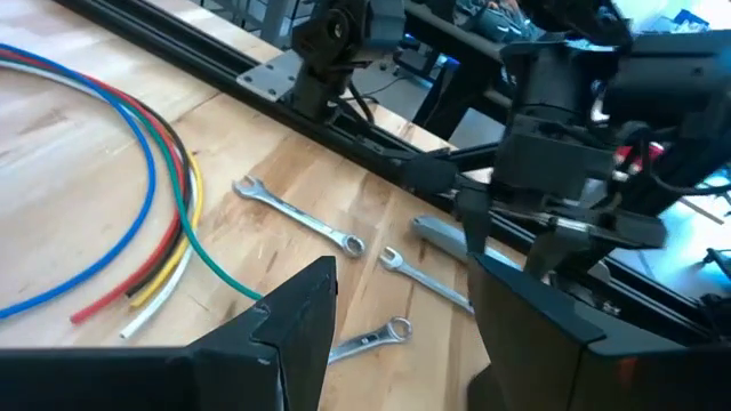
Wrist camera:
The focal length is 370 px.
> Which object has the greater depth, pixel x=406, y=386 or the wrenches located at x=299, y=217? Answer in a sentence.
Of the two, pixel x=406, y=386 and the wrenches located at x=299, y=217, the farther is the wrenches located at x=299, y=217.
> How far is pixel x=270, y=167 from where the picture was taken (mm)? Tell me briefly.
The scene depth at pixel x=270, y=167 is 365mm.
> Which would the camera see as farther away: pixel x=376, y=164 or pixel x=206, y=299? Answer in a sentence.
Of the pair pixel x=376, y=164 and pixel x=206, y=299, the one farther out is pixel x=376, y=164.
